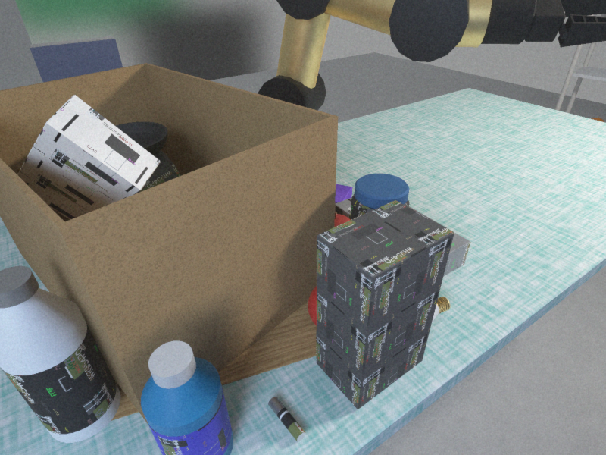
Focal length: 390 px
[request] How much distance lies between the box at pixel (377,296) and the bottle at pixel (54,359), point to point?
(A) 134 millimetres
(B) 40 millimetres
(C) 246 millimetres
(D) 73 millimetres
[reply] (C)
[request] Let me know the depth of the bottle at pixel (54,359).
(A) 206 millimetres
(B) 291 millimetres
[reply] (B)
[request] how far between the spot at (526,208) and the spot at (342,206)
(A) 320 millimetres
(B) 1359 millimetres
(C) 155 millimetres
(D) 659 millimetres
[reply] (A)
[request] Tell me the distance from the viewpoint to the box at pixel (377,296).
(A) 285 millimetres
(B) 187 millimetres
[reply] (A)
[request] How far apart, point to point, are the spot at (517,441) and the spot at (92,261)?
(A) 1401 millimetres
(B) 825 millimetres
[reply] (A)
